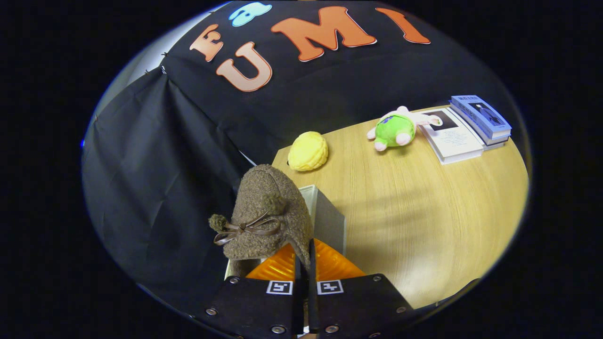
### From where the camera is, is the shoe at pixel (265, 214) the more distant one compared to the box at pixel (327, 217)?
no

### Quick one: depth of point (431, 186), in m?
about 0.293 metres

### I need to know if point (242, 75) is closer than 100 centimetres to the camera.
yes

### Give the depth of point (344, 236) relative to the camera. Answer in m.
about 0.339 metres

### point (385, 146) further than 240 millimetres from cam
yes

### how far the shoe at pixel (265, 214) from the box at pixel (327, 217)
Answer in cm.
about 17.4 centimetres

